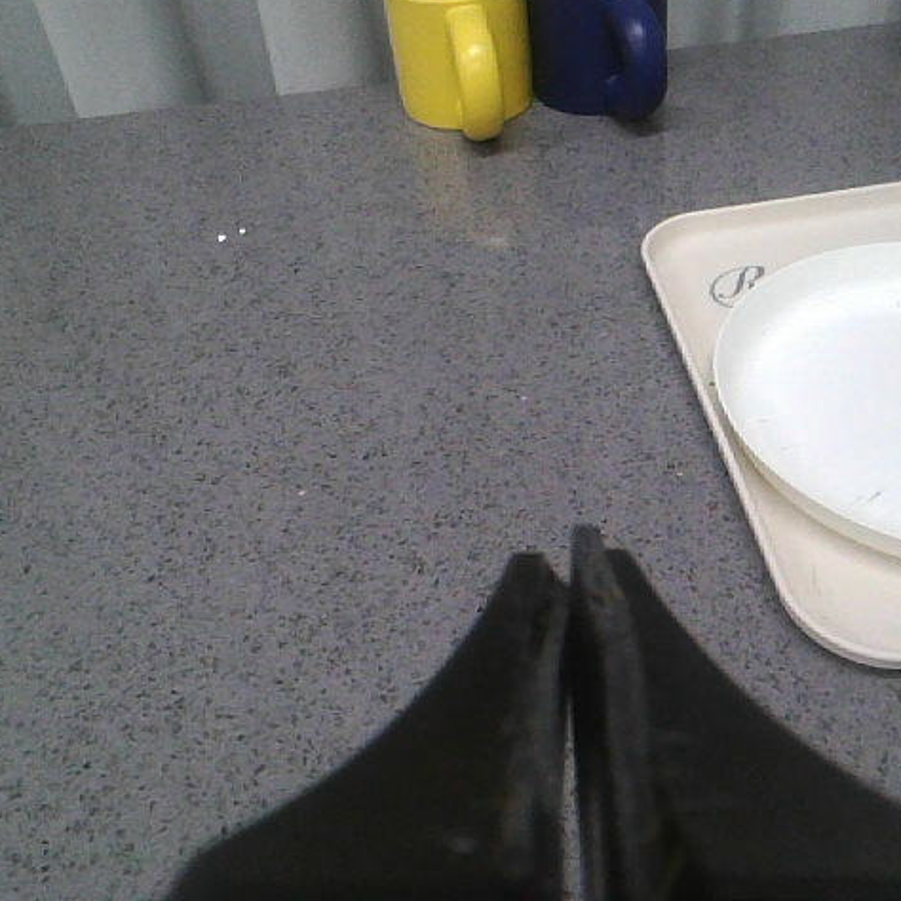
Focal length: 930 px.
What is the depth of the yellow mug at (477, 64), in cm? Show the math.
Actual size ≈ 8.2 cm
Endpoints: (396, 64), (529, 64)
Apparent size = 529 - 396 = 133 px
Depth = focal length × actual size / apparent size = 930 × 8.2 / 133 = 57.3 cm
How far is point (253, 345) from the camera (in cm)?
43.7
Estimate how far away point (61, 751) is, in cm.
29.1
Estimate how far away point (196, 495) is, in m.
0.368
